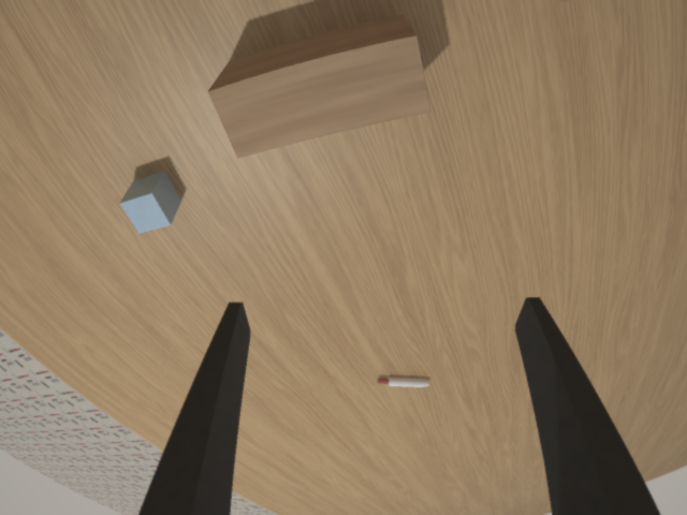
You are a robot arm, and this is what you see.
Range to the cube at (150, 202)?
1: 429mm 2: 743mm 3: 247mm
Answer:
3
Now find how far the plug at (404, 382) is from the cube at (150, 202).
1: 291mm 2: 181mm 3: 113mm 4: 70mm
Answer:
1
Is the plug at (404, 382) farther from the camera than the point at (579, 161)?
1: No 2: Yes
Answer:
2
